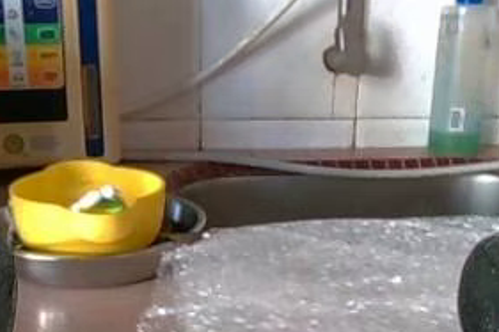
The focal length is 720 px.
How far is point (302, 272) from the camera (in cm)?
42.5
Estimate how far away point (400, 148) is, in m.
0.886
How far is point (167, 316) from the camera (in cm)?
39.2
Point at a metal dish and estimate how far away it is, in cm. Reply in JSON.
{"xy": [54, 270], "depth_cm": 46.3}
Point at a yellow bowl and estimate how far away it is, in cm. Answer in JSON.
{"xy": [70, 228], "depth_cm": 45.4}
